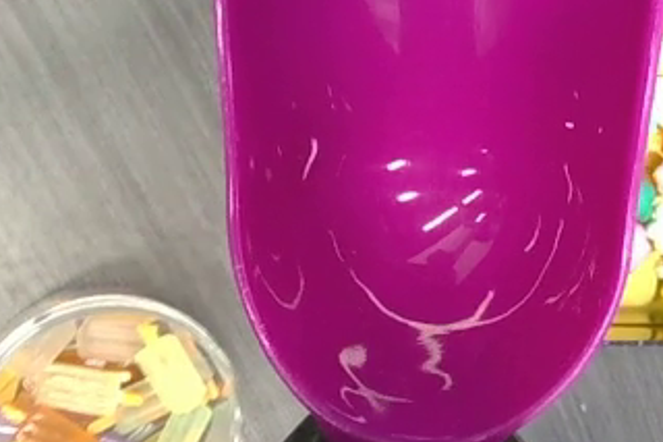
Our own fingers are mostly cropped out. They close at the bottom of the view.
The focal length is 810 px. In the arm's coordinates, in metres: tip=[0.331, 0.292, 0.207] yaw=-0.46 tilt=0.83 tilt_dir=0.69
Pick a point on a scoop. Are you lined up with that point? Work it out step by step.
Scoop: pixel (440, 44)
Where the gripper would land, going straight down: (224, 324)
Error right in the image ≈ -0.001 m
Error up in the image ≈ 0.067 m
Image right, in the arm's axes = (cos(yaw), sin(yaw)) = (cos(-0.46), sin(-0.46)) = (0.896, -0.444)
Image up, in the arm's axes = (-sin(yaw), cos(yaw)) = (0.444, 0.896)
Move = error right * image right + error up * image up = -0.001 * (0.896, -0.444) + 0.067 * (0.444, 0.896) = (0.029, 0.060) m
Target = tip + move = (0.331, 0.292) + (0.029, 0.060) = (0.360, 0.352) m
Distance to move = sqrt(0.029^2 + 0.060^2) = 0.067 m
Lined up (within 0.02 m)? 0.067 >= 0.02, so no
